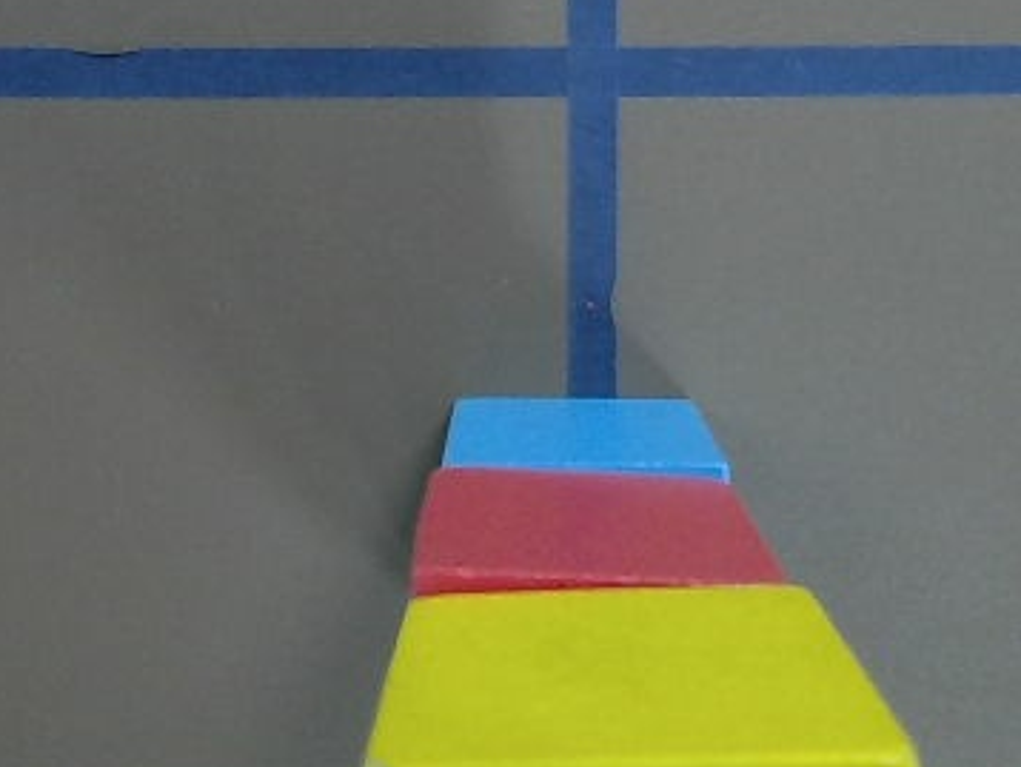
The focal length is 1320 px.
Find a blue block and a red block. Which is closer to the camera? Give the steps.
Blue block: pixel (494, 431), depth ≈ 24.4 cm
Red block: pixel (494, 528), depth ≈ 19.5 cm
Depths: 19.5 < 24.4
Answer: red block
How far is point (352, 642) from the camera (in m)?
0.272
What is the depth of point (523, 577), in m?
0.179
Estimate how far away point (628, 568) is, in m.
0.181
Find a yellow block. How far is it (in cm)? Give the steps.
Pixel: (640, 728)
Endpoints: (375, 729), (902, 729)
Size in the image = 902 − 375 = 527 px
True size ≈ 5.3 cm
Depth = focal length × true size / size in the image = 1320 × 5.3 / 527 = 13.3 cm
